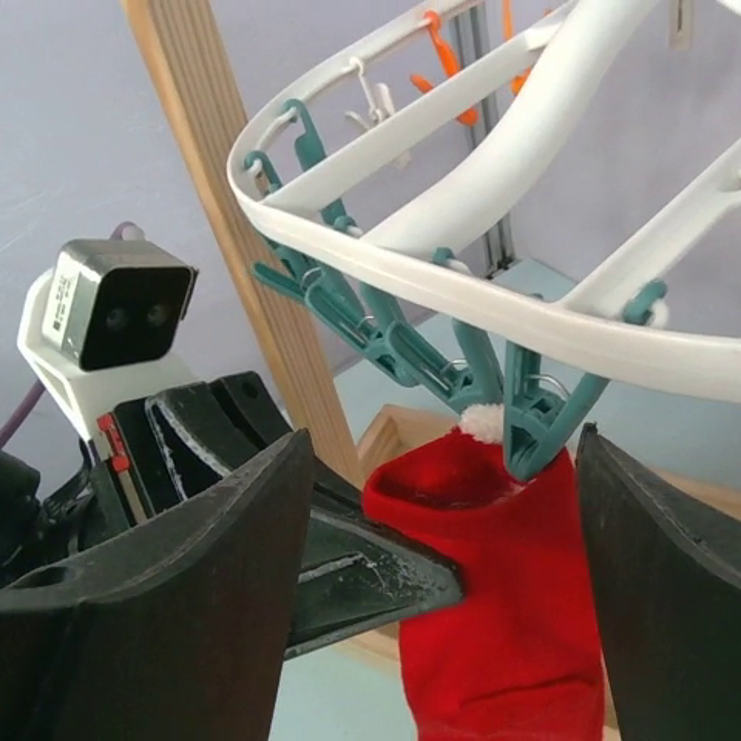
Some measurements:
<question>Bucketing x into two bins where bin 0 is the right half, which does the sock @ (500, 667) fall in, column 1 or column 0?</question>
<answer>column 0</answer>
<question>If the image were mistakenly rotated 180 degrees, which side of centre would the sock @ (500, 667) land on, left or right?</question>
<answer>left</answer>
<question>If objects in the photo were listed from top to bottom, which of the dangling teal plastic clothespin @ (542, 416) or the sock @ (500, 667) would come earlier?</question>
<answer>the dangling teal plastic clothespin</answer>
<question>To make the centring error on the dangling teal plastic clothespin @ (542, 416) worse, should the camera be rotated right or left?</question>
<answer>left</answer>
